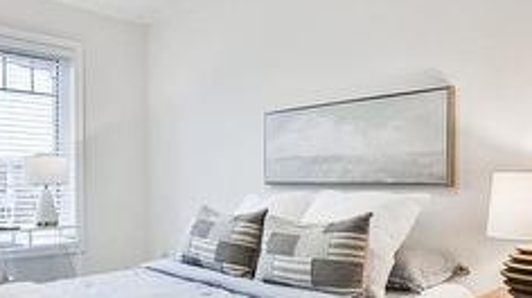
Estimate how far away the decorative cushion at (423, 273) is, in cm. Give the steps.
Opposite edges: (391, 269), (467, 274)
Real size ≈ 35.2 cm
Apparent size = √((467 − 391)² + (274 − 269)²) = 76 px
Focal length ≈ 510 px
Depth = focal length × real size ÷ apparent size = 510 × 35.2 ÷ 76 = 236.2 cm
